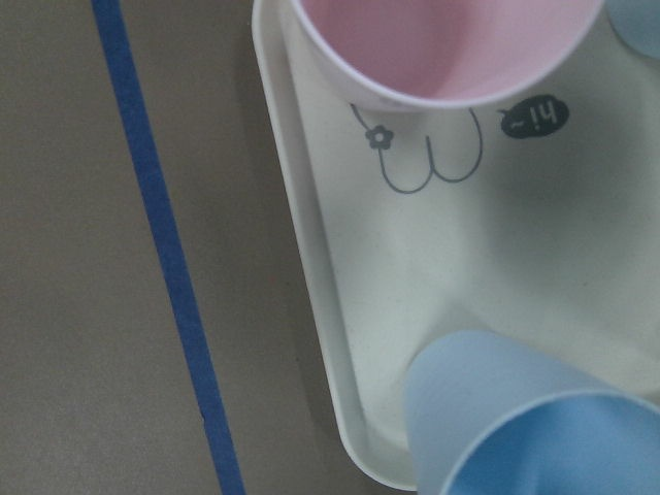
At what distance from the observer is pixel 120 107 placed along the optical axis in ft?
0.597

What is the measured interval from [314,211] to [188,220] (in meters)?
0.050

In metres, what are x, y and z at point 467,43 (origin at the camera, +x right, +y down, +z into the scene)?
(0.050, -0.076, 0.176)

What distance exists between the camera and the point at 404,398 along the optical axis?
199 mm

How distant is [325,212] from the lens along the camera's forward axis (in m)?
0.192

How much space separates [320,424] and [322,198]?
9.7 cm

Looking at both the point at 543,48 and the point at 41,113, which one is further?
the point at 41,113

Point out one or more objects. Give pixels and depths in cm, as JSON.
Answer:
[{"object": "pink cup", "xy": [443, 46], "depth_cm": 18.4}]

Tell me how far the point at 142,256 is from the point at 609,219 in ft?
0.633

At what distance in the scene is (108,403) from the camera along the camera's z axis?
0.651 ft

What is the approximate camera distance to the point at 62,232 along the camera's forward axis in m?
0.187

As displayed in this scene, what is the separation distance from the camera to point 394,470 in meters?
0.203

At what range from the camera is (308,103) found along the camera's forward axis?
185 millimetres

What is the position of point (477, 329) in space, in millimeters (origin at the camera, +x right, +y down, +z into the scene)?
(63, 34, 204)

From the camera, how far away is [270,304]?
7.75 inches

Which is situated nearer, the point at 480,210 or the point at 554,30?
the point at 554,30

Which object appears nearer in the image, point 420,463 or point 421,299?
point 420,463

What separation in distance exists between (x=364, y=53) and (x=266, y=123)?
0.151 ft
